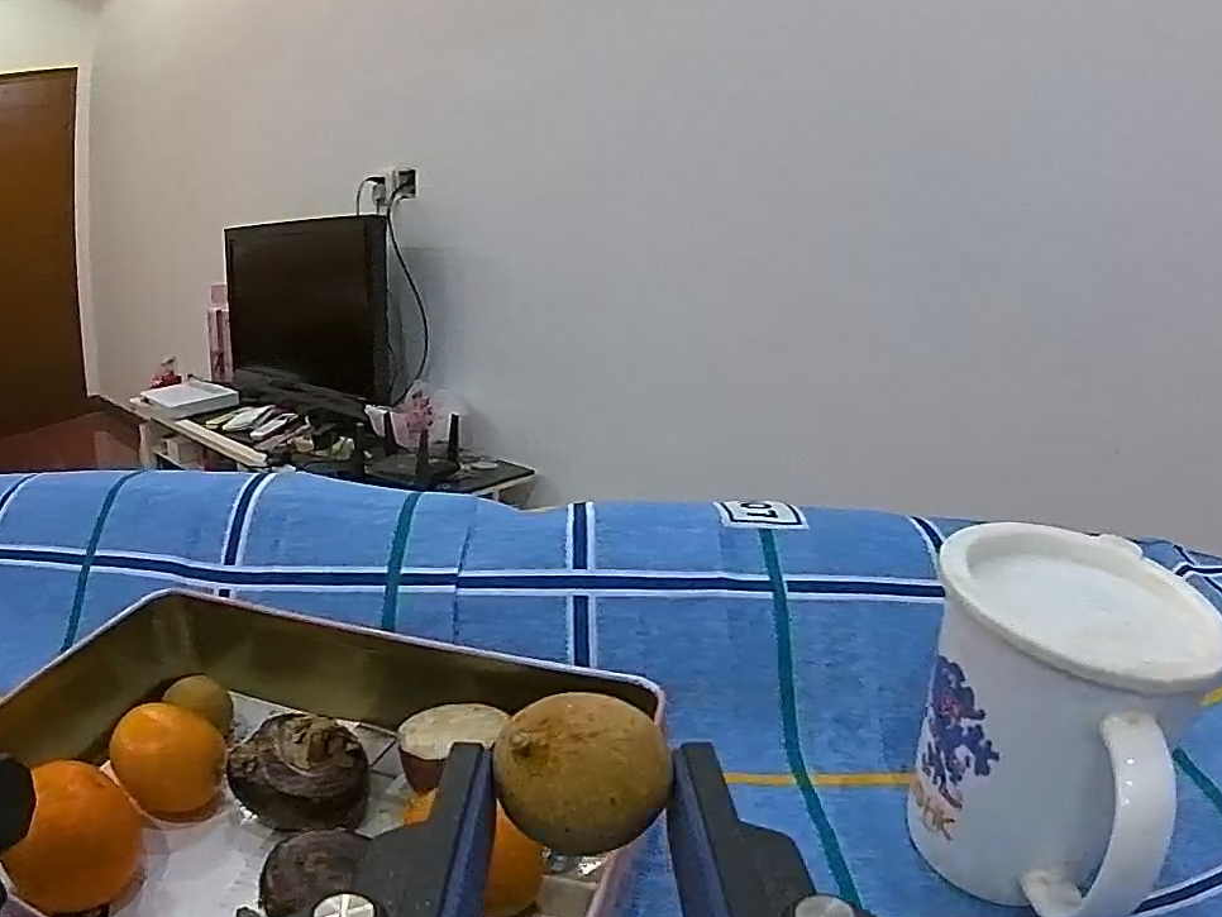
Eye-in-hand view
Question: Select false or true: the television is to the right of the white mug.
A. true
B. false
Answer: B.

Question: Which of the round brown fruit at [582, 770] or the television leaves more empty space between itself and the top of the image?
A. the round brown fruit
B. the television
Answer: A.

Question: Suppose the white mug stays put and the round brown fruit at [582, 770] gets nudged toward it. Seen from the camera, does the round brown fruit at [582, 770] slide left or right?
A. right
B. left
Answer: A.

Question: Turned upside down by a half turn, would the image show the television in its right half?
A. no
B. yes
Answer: B.

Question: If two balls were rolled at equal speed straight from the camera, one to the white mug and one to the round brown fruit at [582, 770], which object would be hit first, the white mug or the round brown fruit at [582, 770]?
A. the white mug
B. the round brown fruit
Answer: B.

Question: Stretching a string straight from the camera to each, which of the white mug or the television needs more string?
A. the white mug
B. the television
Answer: B.

